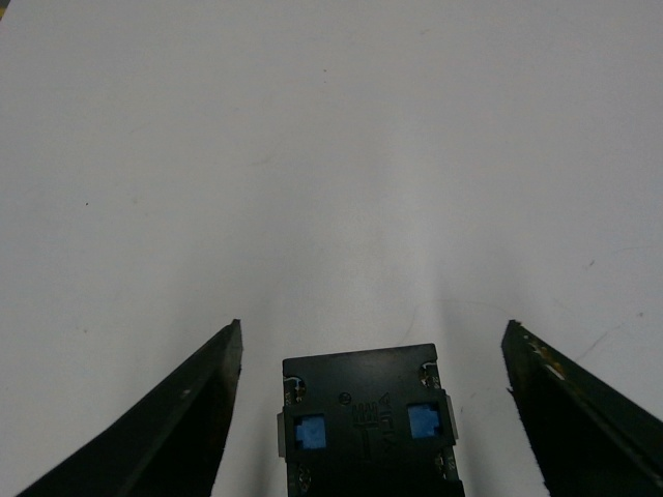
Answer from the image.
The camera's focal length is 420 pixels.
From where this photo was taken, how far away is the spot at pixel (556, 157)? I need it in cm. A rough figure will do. 21 cm, roughly.
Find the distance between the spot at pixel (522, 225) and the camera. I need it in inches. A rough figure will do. I'd estimate 8 in.
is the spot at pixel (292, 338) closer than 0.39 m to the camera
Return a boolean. True
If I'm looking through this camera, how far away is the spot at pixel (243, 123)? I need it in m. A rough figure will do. It's 0.24 m away.
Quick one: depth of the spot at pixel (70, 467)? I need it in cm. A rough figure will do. It's 6 cm away.
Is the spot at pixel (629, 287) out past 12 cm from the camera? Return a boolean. True
